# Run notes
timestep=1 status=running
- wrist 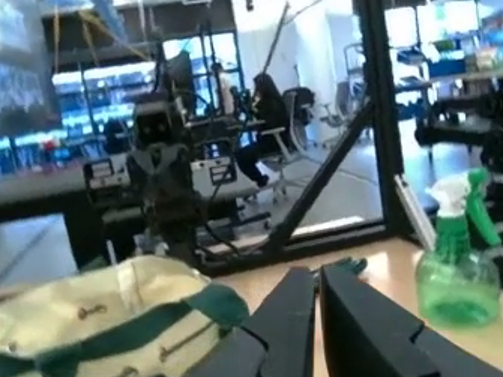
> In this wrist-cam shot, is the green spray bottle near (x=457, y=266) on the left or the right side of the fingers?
Right
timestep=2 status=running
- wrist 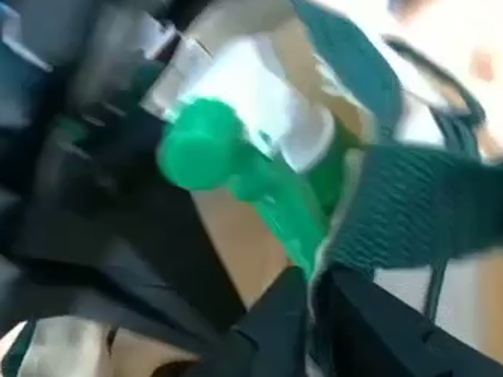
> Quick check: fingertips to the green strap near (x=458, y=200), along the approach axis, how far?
~0.5 cm
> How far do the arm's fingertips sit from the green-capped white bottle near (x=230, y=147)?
~3.7 cm
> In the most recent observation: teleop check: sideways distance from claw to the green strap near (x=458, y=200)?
3.3 cm to the right
